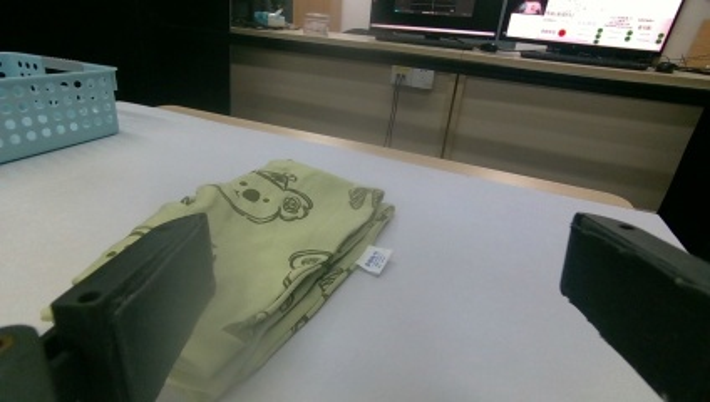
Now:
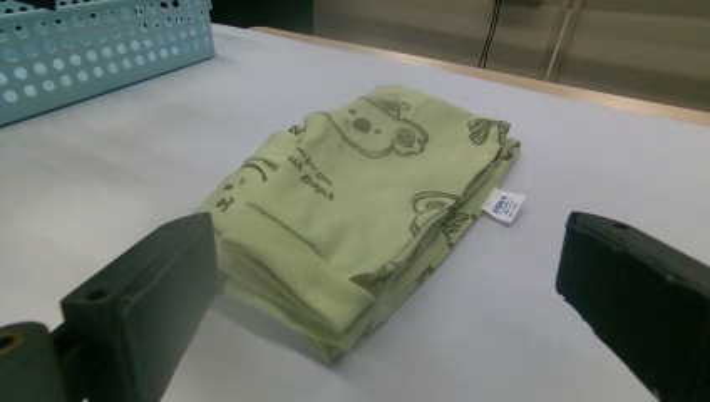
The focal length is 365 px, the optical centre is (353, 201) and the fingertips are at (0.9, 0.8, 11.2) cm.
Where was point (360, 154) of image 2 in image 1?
[247, 220]
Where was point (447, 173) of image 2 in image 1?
[325, 234]
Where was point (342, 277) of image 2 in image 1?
[215, 328]
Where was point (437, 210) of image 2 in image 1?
[310, 265]
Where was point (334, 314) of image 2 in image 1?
[203, 361]
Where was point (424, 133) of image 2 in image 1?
[309, 200]
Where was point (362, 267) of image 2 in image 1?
[235, 317]
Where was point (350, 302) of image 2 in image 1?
[221, 349]
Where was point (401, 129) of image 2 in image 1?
[287, 198]
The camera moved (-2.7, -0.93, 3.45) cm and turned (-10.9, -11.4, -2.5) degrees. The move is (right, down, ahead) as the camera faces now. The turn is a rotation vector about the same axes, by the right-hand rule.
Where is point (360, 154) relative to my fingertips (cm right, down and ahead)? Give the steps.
Match in image 1: (247, 220)
Lens distortion: small
Corrected for the turn = (247, 220) rotated by (10.9, 11.4, 2.5) degrees = (323, 148)
Shift in x = 323 - 360 = -37 px
Pixels from centre = 323 - 353 = -30 px
Depth = (focal length * move right - pixels from centre * move ahead) / shift = (365 * (-2.7) - (-30) * 3.45) / (-37) = (-985.5 - (-103.5)) / (-37) = -882 / (-37) = 23.8 cm
Right of the camera = (x - centre x) * depth / focal length = (360 - 353) * 23.8 / 365 = 0.5 cm
Down from the camera = (y - centre y) * depth / focal length = (154 - 201) * 23.8 / 365 = -3.1 cm
Offset = (right, down, depth) - fingertips = (0.5, -3.1, 23.8) - (0.9, 0.8, 11.2) = (-0.4, -3.9, 12.6) cm
Between the fingers? no
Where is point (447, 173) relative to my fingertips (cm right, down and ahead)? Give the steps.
Match in image 1: (325, 234)
Lens distortion: small
Corrected for the turn = (325, 234) rotated by (10.9, 11.4, 2.5) degrees = (398, 164)
Shift in x = 398 - 447 = -49 px
Pixels from centre = 398 - 353 = 45 px
Depth = (focal length * move right - pixels from centre * move ahead) / shift = (365 * (-2.7) - 45 * 3.45) / (-49) = (-985.5 - 155.25) / (-49) = -1140.75 / (-49) = 23.3 cm
Right of the camera = (x - centre x) * depth / focal length = (447 - 353) * 23.3 / 365 = 6.0 cm
Down from the camera = (y - centre y) * depth / focal length = (173 - 201) * 23.3 / 365 = -1.8 cm
Offset = (right, down, depth) - fingertips = (6.0, -1.8, 23.3) - (0.9, 0.8, 11.2) = (5.1, -2.6, 12.1) cm
Between the fingers? no
